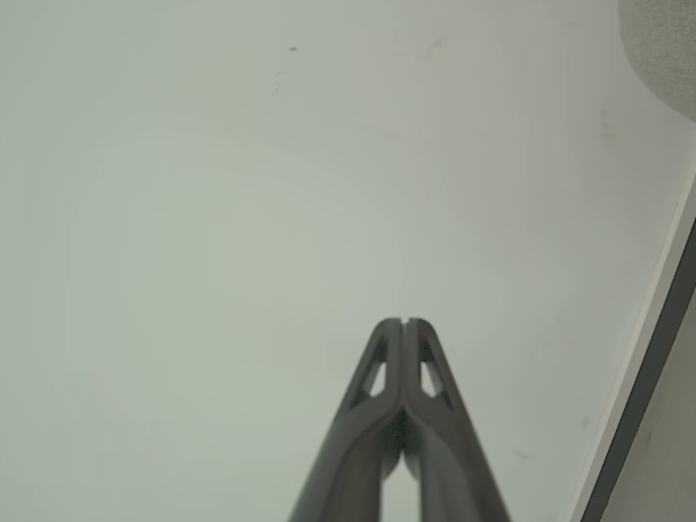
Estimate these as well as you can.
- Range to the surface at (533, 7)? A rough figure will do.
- Approximately 55 cm.
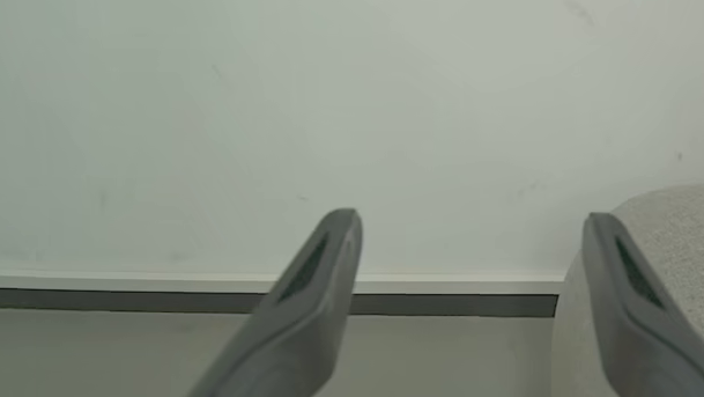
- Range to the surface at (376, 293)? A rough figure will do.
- Approximately 82 cm.
